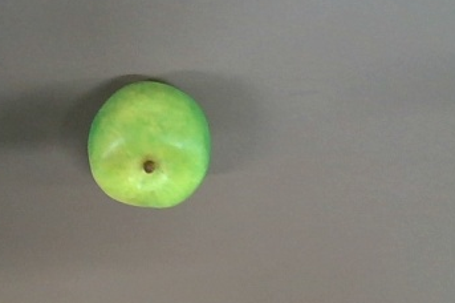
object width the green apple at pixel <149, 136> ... 77 millimetres.
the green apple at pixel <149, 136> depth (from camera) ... 312 millimetres.
